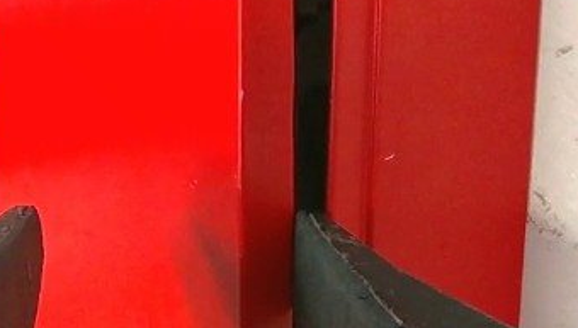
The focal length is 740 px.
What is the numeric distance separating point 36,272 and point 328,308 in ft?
0.195

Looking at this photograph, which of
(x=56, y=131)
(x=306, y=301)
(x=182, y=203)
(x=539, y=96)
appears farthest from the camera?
(x=56, y=131)

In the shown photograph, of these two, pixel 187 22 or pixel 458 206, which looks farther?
pixel 458 206

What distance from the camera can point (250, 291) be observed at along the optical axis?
14.1cm

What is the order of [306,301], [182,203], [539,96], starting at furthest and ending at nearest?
[539,96]
[182,203]
[306,301]

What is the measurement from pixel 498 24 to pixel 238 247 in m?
0.082

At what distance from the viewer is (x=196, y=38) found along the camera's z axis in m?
0.149

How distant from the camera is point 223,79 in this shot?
0.141 m

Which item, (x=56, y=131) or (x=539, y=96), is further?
(x=56, y=131)

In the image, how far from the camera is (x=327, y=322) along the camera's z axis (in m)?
0.117

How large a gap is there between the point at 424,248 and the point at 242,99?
55 millimetres

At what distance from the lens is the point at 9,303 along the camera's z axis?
0.378 ft

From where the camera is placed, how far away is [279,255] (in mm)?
144

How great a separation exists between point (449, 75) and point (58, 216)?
4.76 inches

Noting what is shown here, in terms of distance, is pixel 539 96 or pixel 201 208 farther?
pixel 539 96

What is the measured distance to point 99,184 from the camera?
7.50 inches

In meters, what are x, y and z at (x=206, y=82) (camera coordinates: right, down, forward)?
(-0.017, -0.016, 0.146)

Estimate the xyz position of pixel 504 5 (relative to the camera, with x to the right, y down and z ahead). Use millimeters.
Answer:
(48, -36, 176)

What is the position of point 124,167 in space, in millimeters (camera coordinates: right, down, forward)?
(-40, 1, 177)

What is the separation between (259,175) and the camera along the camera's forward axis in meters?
0.140

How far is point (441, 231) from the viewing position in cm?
16.9

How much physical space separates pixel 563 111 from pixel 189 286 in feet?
0.319

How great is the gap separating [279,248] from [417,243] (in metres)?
0.035
